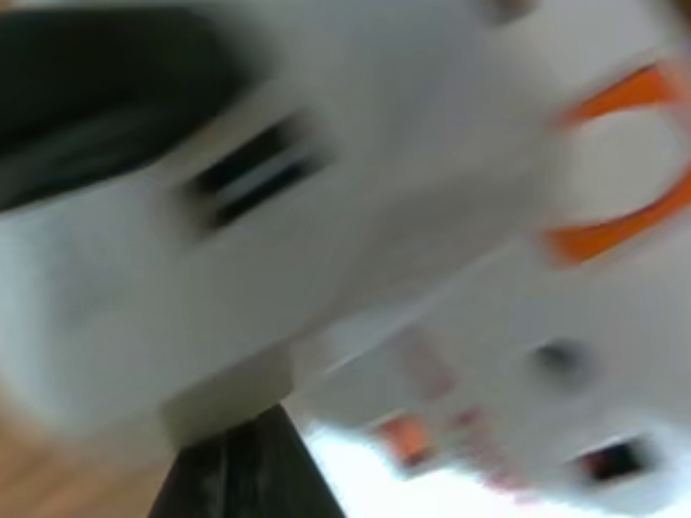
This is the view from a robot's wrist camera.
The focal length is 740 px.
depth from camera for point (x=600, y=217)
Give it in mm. Depth: 90 mm.
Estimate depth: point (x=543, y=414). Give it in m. Estimated at 0.097 m.
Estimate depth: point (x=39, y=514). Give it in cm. Estimated at 15.9 cm.
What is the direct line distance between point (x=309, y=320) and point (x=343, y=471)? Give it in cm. Close to 5.0 cm.
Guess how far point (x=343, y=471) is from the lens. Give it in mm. It's 107 mm away.
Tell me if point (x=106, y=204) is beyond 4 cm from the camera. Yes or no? Yes
